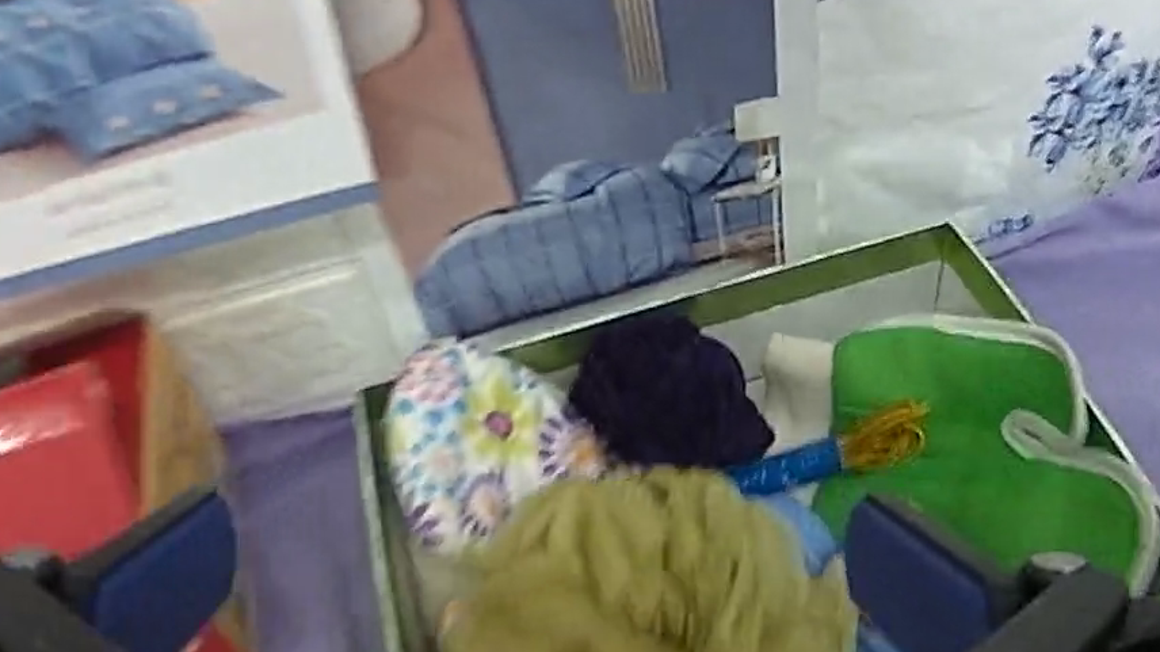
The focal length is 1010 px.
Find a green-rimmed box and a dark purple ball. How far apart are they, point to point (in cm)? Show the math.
Green-rimmed box: at (975, 262), depth ≈ 41.7 cm
Dark purple ball: at (667, 401), depth ≈ 39.7 cm
Difference in the image plane ≈ 15.0 cm
Depth difference = 41.7 - 39.7 = 2.0 cm
Total distance = √(difference in the image plane² + depth difference²) = √(15.0² + 2.0²) = 15.1 cm
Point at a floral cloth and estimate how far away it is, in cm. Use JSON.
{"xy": [474, 439], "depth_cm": 38.3}
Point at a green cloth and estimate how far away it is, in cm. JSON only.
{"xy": [981, 453], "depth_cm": 38.2}
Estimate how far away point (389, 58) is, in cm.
37.0
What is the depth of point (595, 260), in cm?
45.8
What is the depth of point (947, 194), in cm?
47.8
